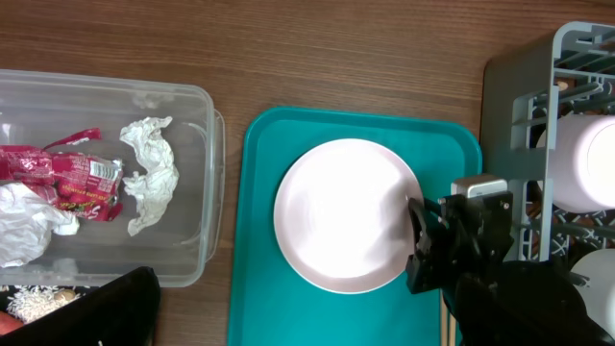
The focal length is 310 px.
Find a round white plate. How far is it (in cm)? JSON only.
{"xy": [342, 225], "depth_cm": 39.2}
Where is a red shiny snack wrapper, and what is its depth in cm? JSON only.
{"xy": [73, 179], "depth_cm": 35.0}
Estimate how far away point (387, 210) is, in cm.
39.6
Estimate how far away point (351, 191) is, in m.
0.394
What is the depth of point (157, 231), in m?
0.377
